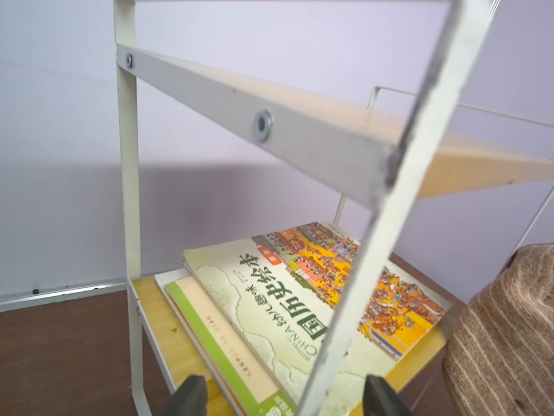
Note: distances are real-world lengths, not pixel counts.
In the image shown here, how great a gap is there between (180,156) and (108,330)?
0.254 m

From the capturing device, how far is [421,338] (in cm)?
24.3

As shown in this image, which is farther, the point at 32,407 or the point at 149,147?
the point at 149,147

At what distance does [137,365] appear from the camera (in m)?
0.295

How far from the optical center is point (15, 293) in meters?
0.410

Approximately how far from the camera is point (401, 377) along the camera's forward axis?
224 mm

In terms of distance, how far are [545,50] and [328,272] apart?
0.709m

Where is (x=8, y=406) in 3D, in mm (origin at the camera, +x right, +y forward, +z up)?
(-277, 291, -191)

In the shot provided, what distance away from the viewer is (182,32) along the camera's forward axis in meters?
0.377

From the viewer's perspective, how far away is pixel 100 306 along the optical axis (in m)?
0.405

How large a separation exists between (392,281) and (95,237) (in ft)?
1.423

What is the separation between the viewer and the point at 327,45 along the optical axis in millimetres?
505

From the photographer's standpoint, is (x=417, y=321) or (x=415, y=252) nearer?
(x=417, y=321)

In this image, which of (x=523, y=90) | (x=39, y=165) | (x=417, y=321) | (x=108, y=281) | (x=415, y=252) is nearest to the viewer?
(x=417, y=321)

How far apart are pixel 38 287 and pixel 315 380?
503 millimetres

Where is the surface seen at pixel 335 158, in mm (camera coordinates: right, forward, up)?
(13, 60, 10)

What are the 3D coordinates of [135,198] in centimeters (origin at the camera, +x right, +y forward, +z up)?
(-12.1, 23.6, 0.8)

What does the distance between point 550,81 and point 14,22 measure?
3.002ft

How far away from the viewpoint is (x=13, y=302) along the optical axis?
397 mm

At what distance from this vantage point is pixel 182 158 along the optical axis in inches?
17.98

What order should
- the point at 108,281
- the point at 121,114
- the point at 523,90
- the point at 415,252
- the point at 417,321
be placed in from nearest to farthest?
the point at 121,114
the point at 417,321
the point at 108,281
the point at 523,90
the point at 415,252

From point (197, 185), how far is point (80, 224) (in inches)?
7.10

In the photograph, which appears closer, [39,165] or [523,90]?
[39,165]
